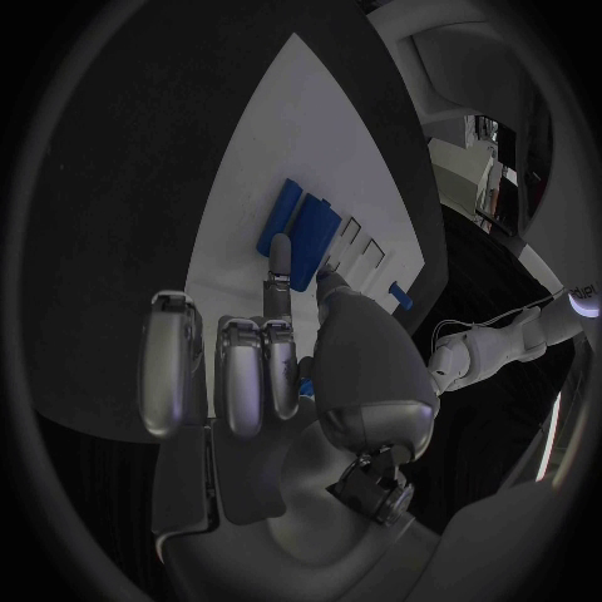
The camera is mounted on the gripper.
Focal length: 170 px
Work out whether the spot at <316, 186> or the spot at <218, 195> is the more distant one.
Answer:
Of the pair the spot at <316, 186> and the spot at <218, 195>, the one farther out is the spot at <316, 186>.
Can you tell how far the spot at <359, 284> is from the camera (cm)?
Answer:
Seen from the camera, the spot at <359, 284> lies at a depth of 20.4 cm.
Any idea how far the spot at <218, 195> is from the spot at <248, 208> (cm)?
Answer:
Measured point to point, the spot at <218, 195> and the spot at <248, 208> are 2.5 cm apart.
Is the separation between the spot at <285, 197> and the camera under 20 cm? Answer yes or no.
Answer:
Yes
